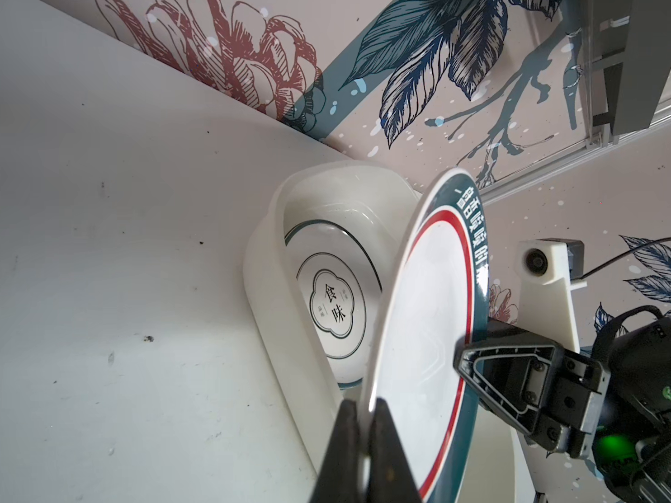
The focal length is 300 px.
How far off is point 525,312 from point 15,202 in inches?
14.86

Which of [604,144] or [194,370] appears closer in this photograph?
[194,370]

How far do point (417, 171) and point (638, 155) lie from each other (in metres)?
0.513

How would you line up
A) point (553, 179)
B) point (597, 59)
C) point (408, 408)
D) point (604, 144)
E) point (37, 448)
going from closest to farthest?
point (408, 408) < point (37, 448) < point (597, 59) < point (604, 144) < point (553, 179)

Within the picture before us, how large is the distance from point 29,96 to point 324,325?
0.969 ft

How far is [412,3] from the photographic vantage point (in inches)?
13.18

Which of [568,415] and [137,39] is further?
[137,39]

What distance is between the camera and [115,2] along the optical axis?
0.924 feet

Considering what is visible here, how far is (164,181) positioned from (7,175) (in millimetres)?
94

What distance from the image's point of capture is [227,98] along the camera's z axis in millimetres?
372

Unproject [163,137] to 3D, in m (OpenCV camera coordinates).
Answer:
(-0.159, -0.100, 0.296)

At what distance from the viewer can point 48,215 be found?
0.722 feet

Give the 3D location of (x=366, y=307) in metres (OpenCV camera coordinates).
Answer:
(0.042, 0.068, 0.405)

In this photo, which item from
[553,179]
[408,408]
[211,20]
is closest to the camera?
[408,408]

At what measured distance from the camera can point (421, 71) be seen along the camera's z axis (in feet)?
1.408

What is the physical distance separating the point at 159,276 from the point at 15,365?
89 mm

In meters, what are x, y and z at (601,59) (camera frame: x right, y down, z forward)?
(0.231, -0.155, 0.238)

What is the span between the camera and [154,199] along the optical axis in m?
0.274

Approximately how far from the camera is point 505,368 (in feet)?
0.749

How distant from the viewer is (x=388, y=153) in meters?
0.599

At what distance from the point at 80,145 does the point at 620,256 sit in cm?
91.5

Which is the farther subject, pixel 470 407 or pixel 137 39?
pixel 137 39

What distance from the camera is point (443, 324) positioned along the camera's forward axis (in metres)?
0.187
